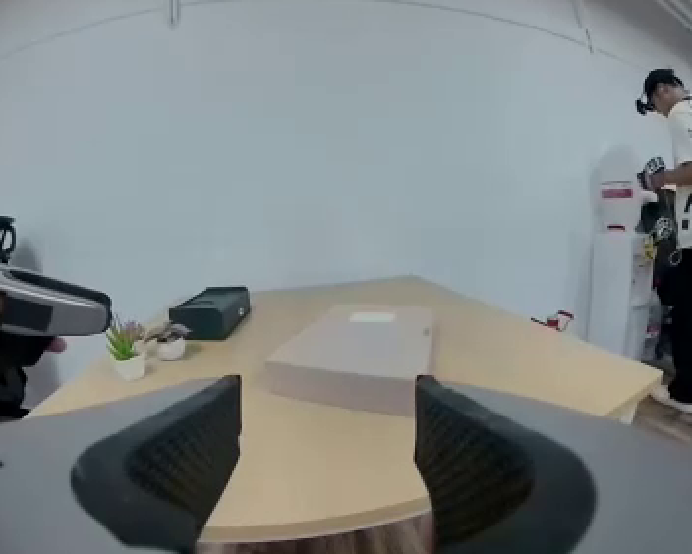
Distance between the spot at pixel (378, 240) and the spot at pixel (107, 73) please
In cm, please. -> 142.9 cm
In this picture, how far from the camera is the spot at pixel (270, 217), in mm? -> 1134 mm
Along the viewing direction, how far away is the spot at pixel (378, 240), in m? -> 1.236 m
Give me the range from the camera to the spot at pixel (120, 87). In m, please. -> 0.903 m
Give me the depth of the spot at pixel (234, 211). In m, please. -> 1.102 m
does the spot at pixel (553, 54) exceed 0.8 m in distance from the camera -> yep
